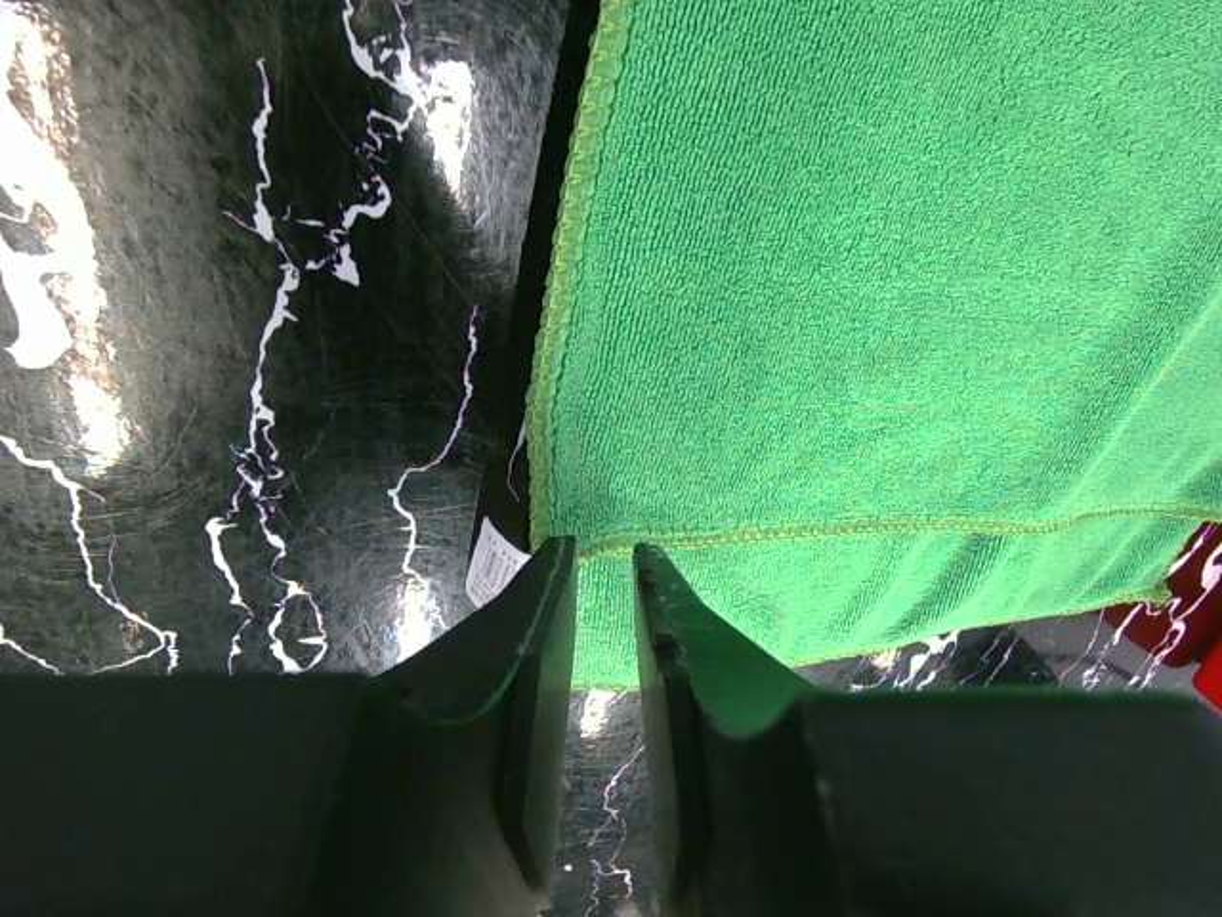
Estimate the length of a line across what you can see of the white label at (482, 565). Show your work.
Physical span ≈ 1.5 cm
Endpoints: (466, 584), (507, 539)
Span in pixels = √((507 - 466)² + (584 - 539)²) = 61 px
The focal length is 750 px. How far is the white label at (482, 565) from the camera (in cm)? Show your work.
Depth = focal length × physical span / span in pixels = 750 × 1.5 / 61 = 18.4 cm
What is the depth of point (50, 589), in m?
0.133
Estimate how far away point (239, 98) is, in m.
0.104
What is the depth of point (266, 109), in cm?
10.6
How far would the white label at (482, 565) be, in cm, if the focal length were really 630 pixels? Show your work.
Depth = focal length × physical span / span in pixels = 630 × 1.5 / 61 = 15.5 cm
